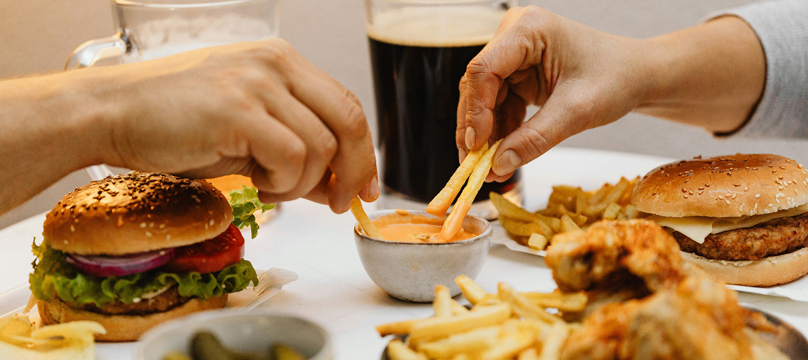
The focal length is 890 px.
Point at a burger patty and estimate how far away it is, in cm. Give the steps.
Location: (142, 305)
Edge pixels: (80, 308), (190, 298)
Size in pixels = √((190 - 80)² + (308 - 298)²) = 110 px
Actual size ≈ 6.3 cm
Depth = focal length × actual size / size in pixels = 890 × 6.3 / 110 = 51.0 cm
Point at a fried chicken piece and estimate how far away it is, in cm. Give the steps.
Location: (615, 255)
Edge pixels: (545, 258), (678, 251)
Size in pixels = √((678 - 545)² + (258 - 251)²) = 133 px
Actual size ≈ 6.1 cm
Depth = focal length × actual size / size in pixels = 890 × 6.1 / 133 = 40.8 cm
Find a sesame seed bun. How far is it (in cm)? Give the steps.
Location: (136, 215)
Edge pixels: (44, 225), (229, 205)
Size in pixels = √((229 - 44)² + (225 - 205)²) = 186 px
Actual size ≈ 10.6 cm
Depth = focal length × actual size / size in pixels = 890 × 10.6 / 186 = 50.7 cm
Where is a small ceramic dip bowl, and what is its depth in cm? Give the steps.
Location: (422, 259)
Edge pixels: (362, 264), (486, 253)
Size in pixels = √((486 - 362)² + (264 - 253)²) = 124 px
Actual size ≈ 7.4 cm
Depth = focal length × actual size / size in pixels = 890 × 7.4 / 124 = 53.1 cm
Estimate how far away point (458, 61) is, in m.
0.67
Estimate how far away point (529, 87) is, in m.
0.68
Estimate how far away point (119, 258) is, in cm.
50.2
